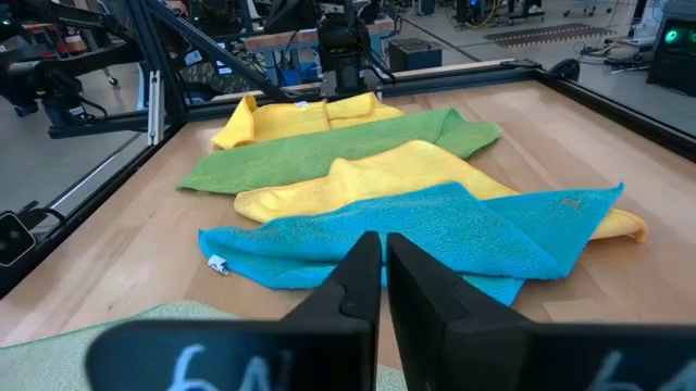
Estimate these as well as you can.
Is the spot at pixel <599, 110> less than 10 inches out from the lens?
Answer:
No.
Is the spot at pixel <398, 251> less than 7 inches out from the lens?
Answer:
Yes.
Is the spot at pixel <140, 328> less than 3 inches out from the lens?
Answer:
Yes.
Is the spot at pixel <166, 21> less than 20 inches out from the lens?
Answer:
No.
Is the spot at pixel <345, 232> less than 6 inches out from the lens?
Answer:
No.
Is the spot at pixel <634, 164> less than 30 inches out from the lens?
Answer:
Yes.
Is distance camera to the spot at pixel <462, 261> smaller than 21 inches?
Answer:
Yes.
